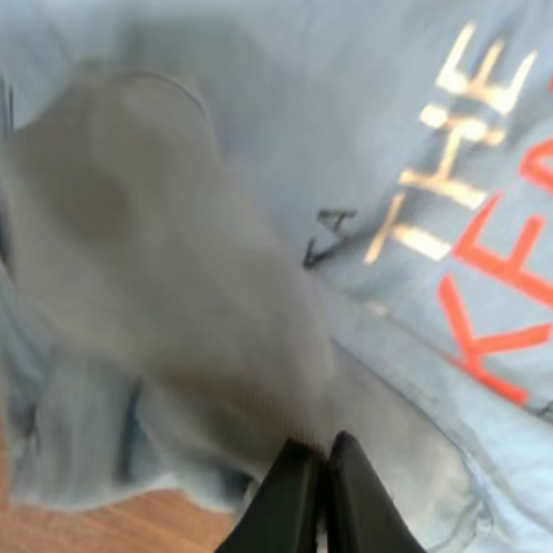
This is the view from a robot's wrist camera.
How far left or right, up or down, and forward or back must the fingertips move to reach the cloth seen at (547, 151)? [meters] Estimate: 0.089 meters right, 0.031 meters up and 0.128 meters forward.
